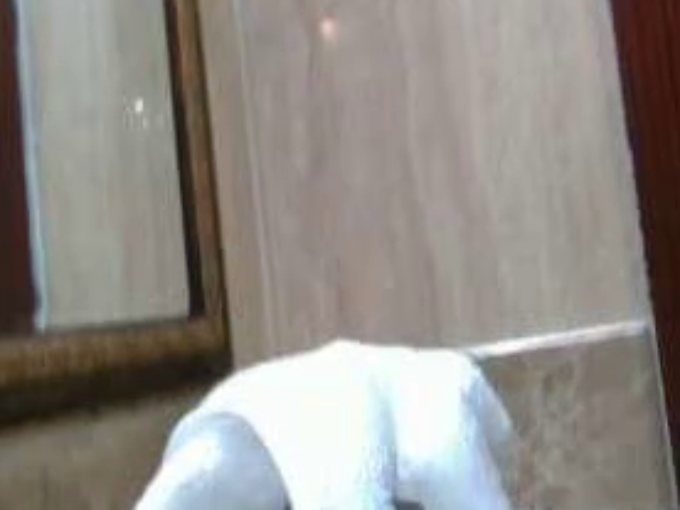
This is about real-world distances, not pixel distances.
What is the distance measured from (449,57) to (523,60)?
72mm

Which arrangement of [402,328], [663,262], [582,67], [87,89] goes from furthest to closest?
[87,89], [402,328], [582,67], [663,262]

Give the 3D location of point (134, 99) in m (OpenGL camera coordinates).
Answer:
(-0.252, 0.142, -0.969)

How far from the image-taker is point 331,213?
82.5cm

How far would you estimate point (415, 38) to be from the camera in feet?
2.598

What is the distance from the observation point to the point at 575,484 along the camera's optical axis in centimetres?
68.2

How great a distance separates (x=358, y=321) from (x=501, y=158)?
184 mm

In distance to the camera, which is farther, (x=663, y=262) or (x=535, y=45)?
(x=535, y=45)

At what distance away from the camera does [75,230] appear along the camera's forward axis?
3.232 feet

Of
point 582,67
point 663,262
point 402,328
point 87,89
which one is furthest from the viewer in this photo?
point 87,89

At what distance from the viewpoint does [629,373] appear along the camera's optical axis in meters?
0.667

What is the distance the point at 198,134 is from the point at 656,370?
431 mm

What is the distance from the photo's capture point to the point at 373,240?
80.1 cm

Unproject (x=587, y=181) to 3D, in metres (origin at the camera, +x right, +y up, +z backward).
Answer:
(0.213, 0.048, -0.704)

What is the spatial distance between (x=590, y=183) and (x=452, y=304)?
0.148 m

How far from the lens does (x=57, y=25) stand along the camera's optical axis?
3.366 ft

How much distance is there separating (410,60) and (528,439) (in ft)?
0.963

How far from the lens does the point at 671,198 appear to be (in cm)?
65.0

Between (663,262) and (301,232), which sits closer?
(663,262)

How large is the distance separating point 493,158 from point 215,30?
0.315 metres

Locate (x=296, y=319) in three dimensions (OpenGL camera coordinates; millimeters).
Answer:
(-47, -50, -839)

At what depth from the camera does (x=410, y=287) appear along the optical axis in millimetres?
779

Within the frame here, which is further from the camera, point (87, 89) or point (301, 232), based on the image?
point (87, 89)
